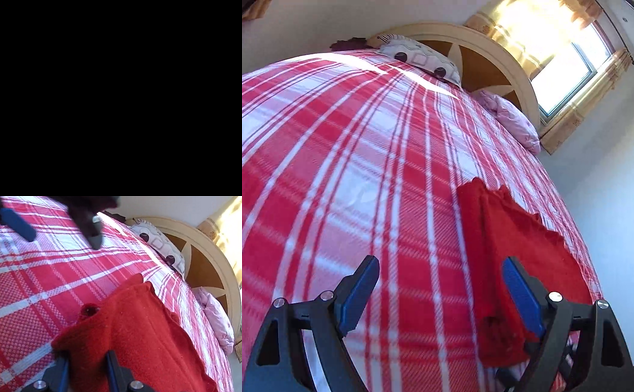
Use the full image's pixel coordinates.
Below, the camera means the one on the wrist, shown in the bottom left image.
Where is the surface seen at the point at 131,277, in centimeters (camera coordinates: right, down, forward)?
(1.8, -2.6, 25.1)

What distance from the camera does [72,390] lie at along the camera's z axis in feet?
0.306

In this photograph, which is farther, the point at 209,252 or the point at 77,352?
the point at 209,252

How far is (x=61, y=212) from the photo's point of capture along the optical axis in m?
0.333

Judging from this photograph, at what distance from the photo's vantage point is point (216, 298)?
148.9 centimetres

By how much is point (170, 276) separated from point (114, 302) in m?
0.742

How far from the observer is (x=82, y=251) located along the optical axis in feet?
0.866

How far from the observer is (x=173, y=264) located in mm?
1230

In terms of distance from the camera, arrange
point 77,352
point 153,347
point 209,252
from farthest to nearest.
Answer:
point 209,252
point 153,347
point 77,352

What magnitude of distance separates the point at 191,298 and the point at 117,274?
89.9 centimetres

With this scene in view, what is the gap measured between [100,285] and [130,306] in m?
0.071

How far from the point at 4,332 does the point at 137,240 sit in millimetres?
884

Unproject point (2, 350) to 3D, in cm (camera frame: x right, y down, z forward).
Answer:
(-7.2, 3.4, 7.5)

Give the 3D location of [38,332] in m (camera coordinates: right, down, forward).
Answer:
(-0.061, 0.028, 0.105)

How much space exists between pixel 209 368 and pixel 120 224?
32.78 inches

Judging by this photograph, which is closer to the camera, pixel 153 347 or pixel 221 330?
pixel 153 347

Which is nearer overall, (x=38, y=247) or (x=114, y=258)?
(x=38, y=247)

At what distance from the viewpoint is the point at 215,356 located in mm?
613

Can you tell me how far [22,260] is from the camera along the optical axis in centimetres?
14.2

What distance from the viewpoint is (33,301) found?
12.0cm

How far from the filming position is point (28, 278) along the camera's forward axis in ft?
0.434

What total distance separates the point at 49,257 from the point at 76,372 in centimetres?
14.5

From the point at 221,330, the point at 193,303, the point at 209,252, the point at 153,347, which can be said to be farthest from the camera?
the point at 209,252
